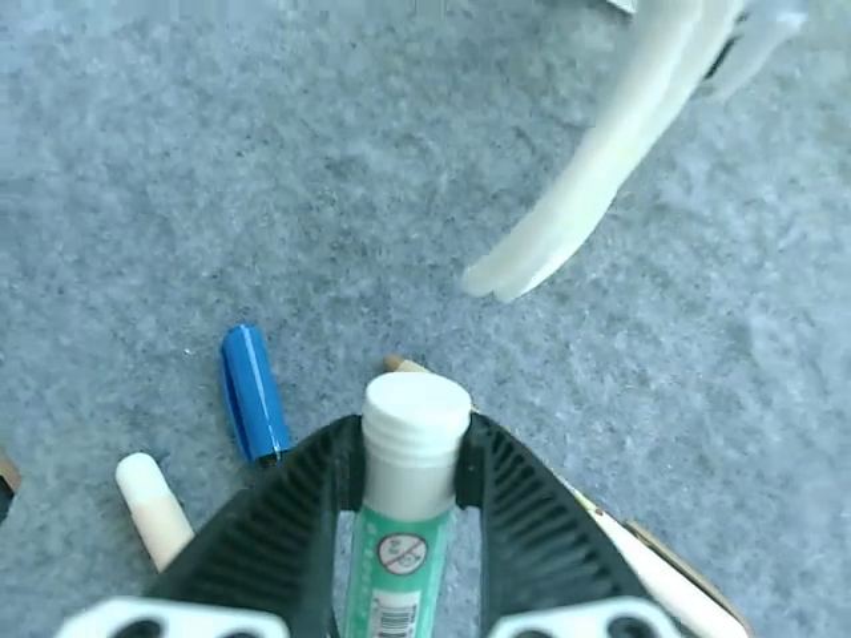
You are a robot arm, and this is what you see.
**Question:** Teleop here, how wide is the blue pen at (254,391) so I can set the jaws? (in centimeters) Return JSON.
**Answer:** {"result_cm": 1.6}

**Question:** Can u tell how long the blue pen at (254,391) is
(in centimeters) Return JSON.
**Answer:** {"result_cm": 4.0}

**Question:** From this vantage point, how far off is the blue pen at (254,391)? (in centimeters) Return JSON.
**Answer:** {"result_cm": 17.6}

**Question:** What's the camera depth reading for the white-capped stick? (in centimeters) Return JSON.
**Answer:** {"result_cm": 11.6}

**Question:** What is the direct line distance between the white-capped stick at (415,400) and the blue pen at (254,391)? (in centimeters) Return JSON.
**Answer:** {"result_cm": 7.8}

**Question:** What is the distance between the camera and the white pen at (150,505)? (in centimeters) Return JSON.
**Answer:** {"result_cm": 16.7}

